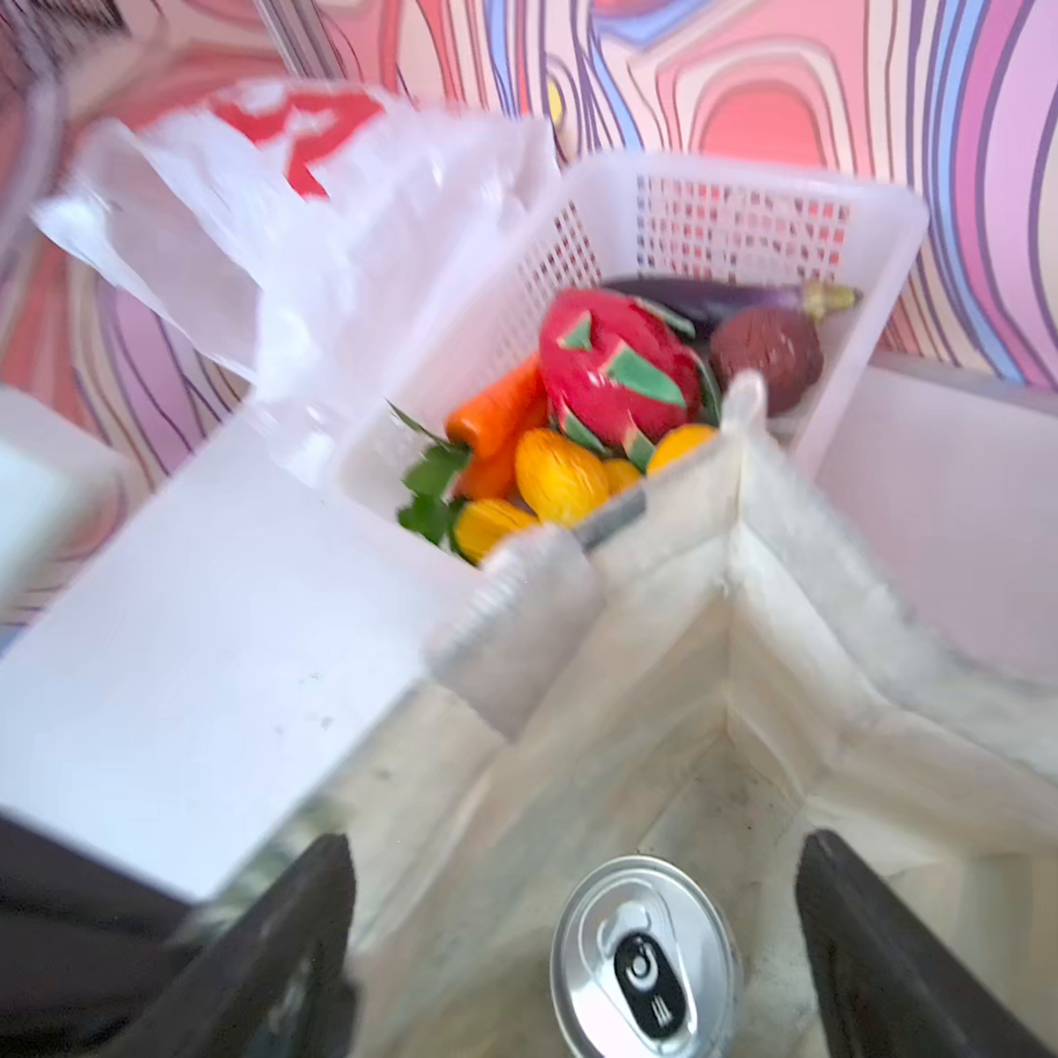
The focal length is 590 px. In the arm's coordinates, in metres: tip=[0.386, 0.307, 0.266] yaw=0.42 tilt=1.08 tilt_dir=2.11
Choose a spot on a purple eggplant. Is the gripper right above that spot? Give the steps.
Purple eggplant: pixel (699, 302)
Where the gripper would land: (676, 927)
Offset right in the picture ~ 0.058 m
Offset up in the picture ~ 0.358 m
Picture right, in the arm's axes = (cos(yaw), sin(yaw)) = (cos(0.42), sin(0.42)) = (0.913, 0.408)
Picture up, in the arm's axes = (-sin(yaw), cos(yaw)) = (-0.408, 0.913)
Move = offset right * picture right + offset up * picture up = 0.058 * (0.913, 0.408) + 0.358 * (-0.408, 0.913) = (-0.093, 0.351) m
Goal = tip + move = (0.386, 0.307) + (-0.093, 0.351) = (0.293, 0.658) m
Distance to move = sqrt((-0.093)**2 + 0.351**2) = 0.363 m
Lined up (within 0.02 m)? 0.363 >= 0.02, so no
